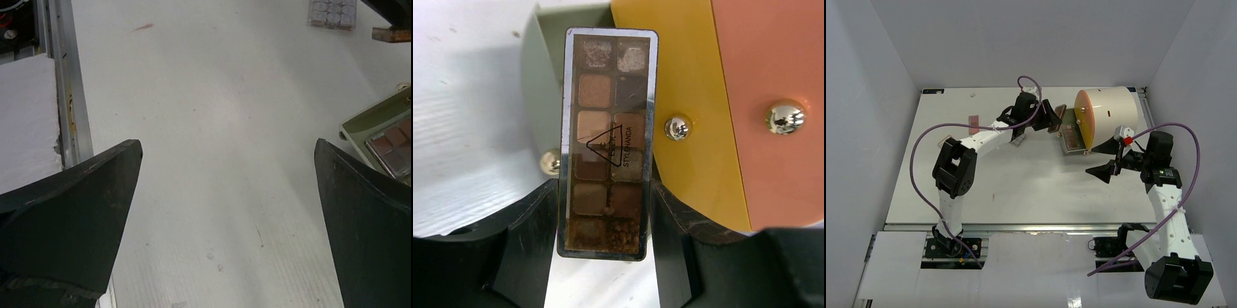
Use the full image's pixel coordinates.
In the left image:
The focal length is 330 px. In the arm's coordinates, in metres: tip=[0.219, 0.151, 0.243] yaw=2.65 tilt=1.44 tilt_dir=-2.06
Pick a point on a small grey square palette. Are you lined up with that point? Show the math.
Small grey square palette: at (333, 9)
Where the gripper would land if lowered straight down: (236, 242)
Offset right in the picture ≈ 0.142 m
Offset up in the picture ≈ 0.328 m
Picture right, in the arm's axes = (cos(yaw), sin(yaw)) = (cos(2.65), sin(2.65)) = (-0.882, 0.472)
Picture up, in the arm's axes = (-sin(yaw), cos(yaw)) = (-0.472, -0.882)
Move = offset right × picture right + offset up × picture up = 0.142 × (-0.882, 0.472) + 0.328 × (-0.472, -0.882) = (-0.280, -0.222) m
New position = tip + move = (0.219, 0.151) + (-0.280, -0.222) = (-0.061, -0.071) m
Distance to move = √((-0.280)² + (-0.222)²) = 0.357 m
Lined up (within 0.02 m)? 0.357 ≥ 0.02, so no
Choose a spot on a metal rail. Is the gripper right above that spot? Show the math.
Metal rail: at (62, 74)
Where the gripper would land if lowered straight down: (236, 242)
Offset right in the picture ≈ -0.256 m
Offset up in the picture ≈ 0.228 m
Picture right, in the arm's axes = (cos(yaw), sin(yaw)) = (cos(2.65), sin(2.65)) = (-0.882, 0.472)
Picture up, in the arm's axes = (-sin(yaw), cos(yaw)) = (-0.472, -0.882)
Move = offset right × picture right + offset up × picture up = -0.256 × (-0.882, 0.472) + 0.228 × (-0.472, -0.882) = (0.118, -0.322) m
New position = tip + move = (0.219, 0.151) + (0.118, -0.322) = (0.337, -0.171) m
Distance to move = √(0.118² + (-0.322)²) = 0.343 m
Lined up (within 0.02 m)? 0.343 ≥ 0.02, so no
